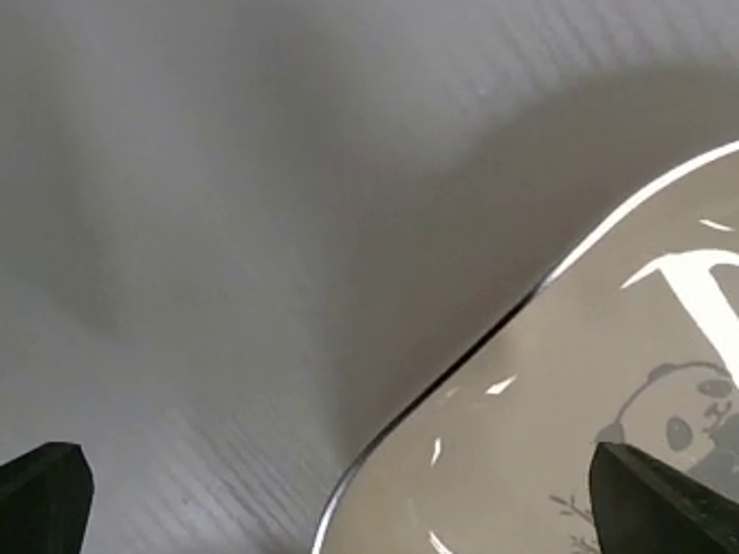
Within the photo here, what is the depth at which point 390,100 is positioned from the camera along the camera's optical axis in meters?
0.159

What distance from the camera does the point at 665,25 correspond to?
0.158 m

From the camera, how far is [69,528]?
0.138 meters

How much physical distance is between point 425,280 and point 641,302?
0.145 feet

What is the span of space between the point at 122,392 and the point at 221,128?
0.186ft

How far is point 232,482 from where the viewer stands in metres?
0.180

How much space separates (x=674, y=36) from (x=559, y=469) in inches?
3.52

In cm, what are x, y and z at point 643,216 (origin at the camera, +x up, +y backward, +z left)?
(1.1, -16.8, -5.3)

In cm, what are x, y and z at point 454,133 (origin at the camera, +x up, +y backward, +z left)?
(2.6, -16.1, -1.6)

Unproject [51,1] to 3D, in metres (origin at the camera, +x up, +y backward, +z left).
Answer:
(0.046, -0.150, 0.054)

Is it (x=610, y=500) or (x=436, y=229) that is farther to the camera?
(x=436, y=229)

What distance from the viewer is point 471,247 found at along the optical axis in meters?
0.168

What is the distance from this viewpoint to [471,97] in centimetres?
16.0

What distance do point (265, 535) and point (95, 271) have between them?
2.65 inches

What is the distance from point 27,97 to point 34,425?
2.55 inches

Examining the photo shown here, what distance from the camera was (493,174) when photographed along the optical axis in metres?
0.164

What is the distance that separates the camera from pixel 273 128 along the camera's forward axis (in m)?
0.159

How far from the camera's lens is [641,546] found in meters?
0.124

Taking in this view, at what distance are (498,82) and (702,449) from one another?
92mm

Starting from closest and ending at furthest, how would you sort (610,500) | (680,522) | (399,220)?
(680,522) < (610,500) < (399,220)

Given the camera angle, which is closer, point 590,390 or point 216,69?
point 216,69

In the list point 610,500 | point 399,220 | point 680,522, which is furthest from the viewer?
point 399,220

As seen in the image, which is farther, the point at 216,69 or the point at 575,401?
the point at 575,401
